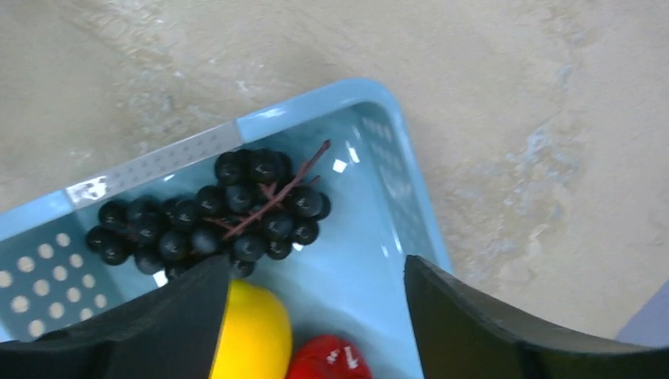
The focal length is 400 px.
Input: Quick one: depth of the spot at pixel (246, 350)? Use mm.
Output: About 220 millimetres
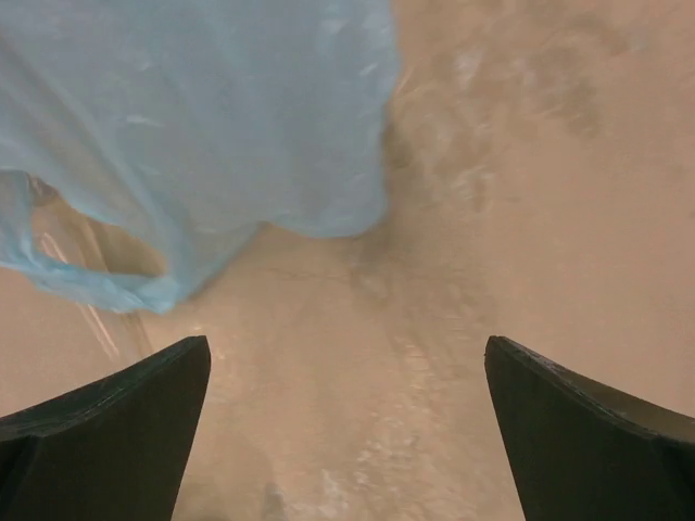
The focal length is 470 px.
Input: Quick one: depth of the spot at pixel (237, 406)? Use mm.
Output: About 302 millimetres
